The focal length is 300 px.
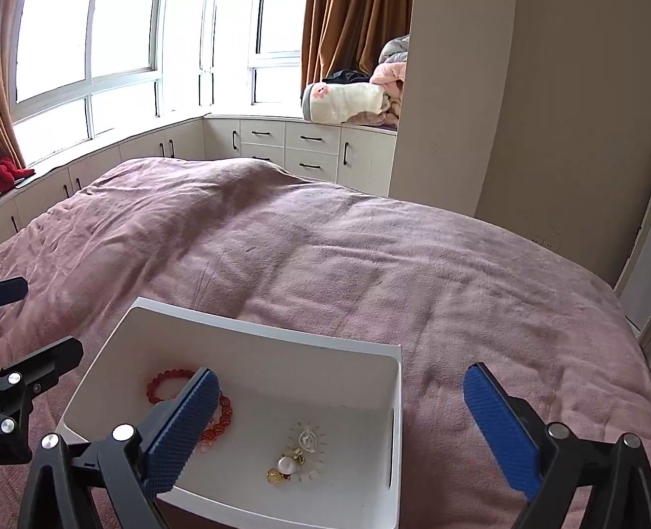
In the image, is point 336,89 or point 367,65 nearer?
point 336,89

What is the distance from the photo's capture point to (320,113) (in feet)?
4.972

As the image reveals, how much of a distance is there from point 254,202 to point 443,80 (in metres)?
0.851

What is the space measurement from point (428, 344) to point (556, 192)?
1098 mm

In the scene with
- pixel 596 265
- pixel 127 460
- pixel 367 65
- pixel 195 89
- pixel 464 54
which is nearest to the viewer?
pixel 127 460

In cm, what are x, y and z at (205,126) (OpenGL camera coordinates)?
(-88.3, 100.7, -192.9)

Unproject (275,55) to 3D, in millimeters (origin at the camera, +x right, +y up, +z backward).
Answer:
(-429, 1694, -2016)

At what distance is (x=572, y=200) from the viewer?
0.957 metres

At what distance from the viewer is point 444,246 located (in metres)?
0.572

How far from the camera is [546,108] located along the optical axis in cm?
83.4

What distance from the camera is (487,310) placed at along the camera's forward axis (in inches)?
16.89

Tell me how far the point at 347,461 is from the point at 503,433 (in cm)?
24.6

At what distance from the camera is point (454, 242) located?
0.586 metres

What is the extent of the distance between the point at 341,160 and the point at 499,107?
93.6 centimetres

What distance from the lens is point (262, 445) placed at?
273 mm

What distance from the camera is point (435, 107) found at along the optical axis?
1.001m

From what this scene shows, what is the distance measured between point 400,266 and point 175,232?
0.430m

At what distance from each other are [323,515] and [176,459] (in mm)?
235

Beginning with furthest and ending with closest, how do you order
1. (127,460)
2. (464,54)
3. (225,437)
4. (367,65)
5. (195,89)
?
1. (195,89)
2. (367,65)
3. (464,54)
4. (225,437)
5. (127,460)

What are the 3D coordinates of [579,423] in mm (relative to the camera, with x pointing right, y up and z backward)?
(336, -207, -252)

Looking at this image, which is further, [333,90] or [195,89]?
[195,89]

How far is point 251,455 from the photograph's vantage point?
10.37 inches

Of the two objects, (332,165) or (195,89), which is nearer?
(332,165)
